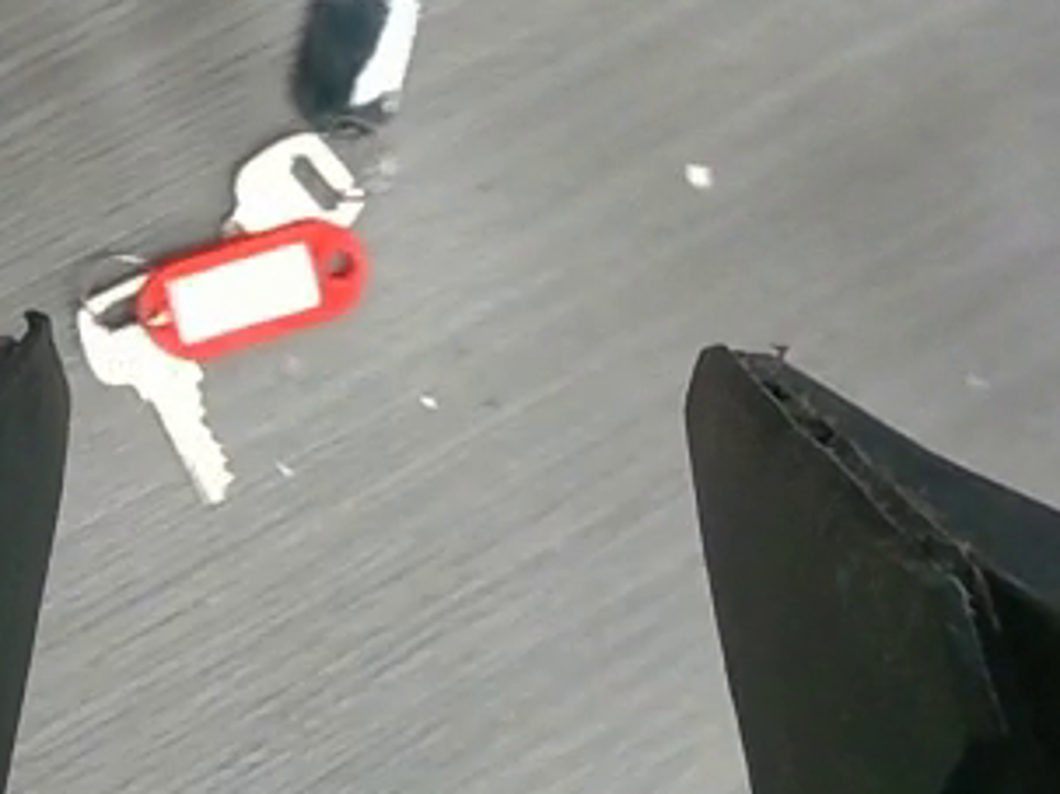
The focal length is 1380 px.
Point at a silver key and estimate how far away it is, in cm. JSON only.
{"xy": [124, 358], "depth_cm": 28.2}
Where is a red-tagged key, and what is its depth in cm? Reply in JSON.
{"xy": [257, 288], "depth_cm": 28.4}
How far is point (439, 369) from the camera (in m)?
0.303
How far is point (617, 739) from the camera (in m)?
0.329
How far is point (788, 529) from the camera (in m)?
0.115
